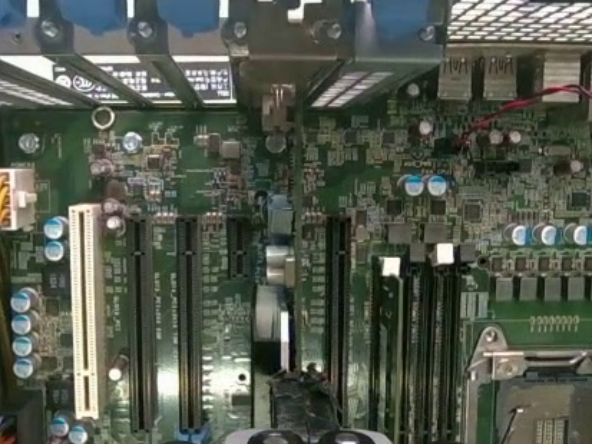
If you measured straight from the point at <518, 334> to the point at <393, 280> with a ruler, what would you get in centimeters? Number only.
7.1
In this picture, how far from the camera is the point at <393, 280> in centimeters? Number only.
21.6
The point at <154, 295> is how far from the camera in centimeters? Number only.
23.2
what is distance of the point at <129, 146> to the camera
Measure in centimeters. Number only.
22.5
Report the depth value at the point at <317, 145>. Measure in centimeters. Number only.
23.3
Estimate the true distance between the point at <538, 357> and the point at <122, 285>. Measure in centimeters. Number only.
17.9
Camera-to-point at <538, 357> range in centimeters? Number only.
24.6
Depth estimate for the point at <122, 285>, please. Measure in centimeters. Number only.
23.1
